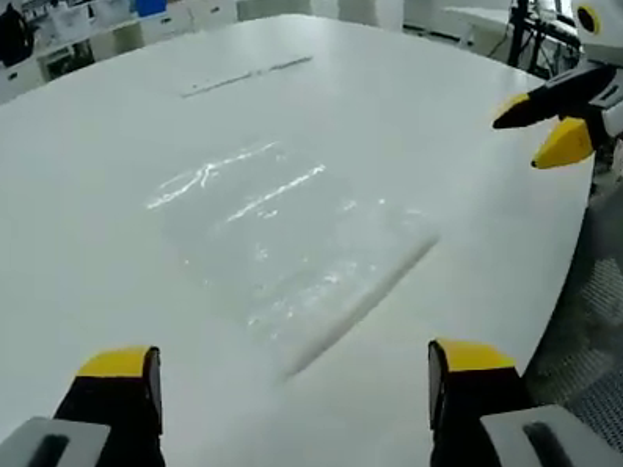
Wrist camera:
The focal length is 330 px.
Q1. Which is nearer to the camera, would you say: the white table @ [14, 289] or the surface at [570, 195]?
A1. white table @ [14, 289]

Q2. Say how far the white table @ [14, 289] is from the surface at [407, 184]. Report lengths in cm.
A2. 39.5

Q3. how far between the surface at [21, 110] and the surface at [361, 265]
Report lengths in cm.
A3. 86.8

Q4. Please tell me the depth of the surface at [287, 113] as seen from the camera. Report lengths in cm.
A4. 43.4

